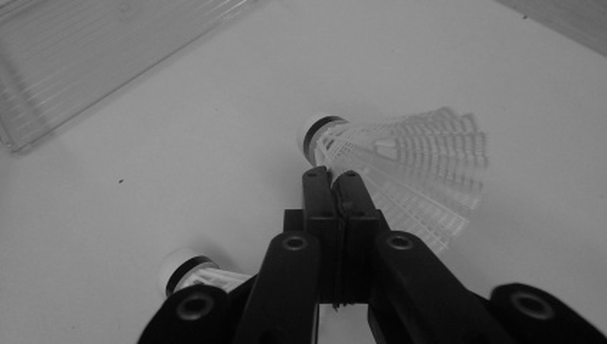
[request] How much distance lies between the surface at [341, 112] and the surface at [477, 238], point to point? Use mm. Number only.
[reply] 112
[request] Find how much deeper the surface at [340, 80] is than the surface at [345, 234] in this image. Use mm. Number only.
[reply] 144
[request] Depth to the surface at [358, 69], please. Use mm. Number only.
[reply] 225
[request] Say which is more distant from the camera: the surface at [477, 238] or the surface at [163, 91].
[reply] surface at [163, 91]
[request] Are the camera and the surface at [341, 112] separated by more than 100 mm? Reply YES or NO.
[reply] YES
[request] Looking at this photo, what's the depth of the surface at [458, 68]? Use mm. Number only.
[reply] 219
